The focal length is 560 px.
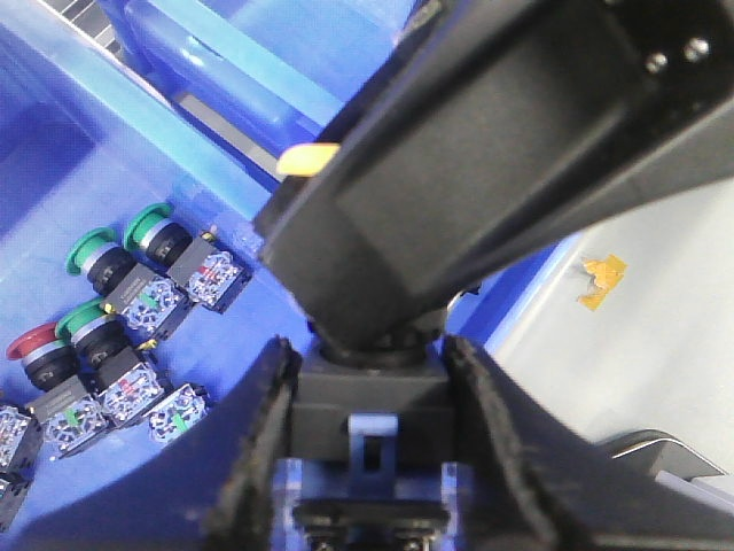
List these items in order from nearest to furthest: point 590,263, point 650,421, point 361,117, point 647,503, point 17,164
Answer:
1. point 647,503
2. point 361,117
3. point 17,164
4. point 650,421
5. point 590,263

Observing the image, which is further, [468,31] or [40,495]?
[40,495]

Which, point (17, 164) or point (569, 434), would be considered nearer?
point (569, 434)

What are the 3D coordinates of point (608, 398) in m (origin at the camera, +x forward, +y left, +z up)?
(1.086, -0.461, -0.285)

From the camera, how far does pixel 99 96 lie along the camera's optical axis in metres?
0.242

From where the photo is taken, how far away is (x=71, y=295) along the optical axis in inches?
15.02

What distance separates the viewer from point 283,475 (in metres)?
0.097

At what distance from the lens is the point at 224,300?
36.3cm

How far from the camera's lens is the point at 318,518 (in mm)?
98

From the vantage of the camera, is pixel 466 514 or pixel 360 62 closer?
pixel 466 514

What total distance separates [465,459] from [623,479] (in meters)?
0.032

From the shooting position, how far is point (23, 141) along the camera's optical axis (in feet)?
1.347

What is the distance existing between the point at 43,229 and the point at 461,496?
0.388 meters

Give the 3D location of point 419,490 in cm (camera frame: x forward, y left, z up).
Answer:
(10.2, -0.9, -4.3)

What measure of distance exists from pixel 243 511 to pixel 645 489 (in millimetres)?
47

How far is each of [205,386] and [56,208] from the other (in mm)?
167

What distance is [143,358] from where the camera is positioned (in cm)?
34.8

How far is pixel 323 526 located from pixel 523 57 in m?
0.082

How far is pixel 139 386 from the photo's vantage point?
0.338 m

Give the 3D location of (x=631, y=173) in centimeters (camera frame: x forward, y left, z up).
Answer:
(7.6, -3.6, 1.0)

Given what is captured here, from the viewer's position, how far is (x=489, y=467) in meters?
0.081

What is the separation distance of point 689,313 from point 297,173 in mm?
1218

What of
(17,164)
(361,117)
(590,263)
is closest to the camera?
(361,117)
